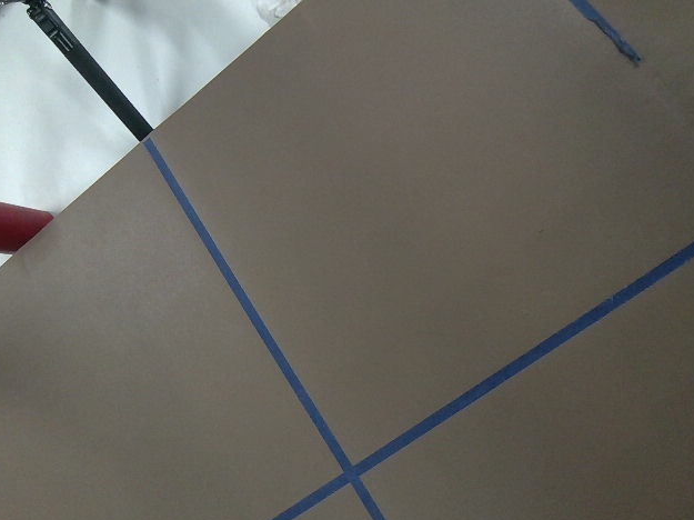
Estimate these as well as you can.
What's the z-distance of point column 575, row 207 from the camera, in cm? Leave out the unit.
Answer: 43.0
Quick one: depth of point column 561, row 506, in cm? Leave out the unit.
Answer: 41.6
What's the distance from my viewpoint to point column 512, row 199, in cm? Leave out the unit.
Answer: 44.4
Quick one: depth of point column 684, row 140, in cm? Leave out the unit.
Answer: 41.3
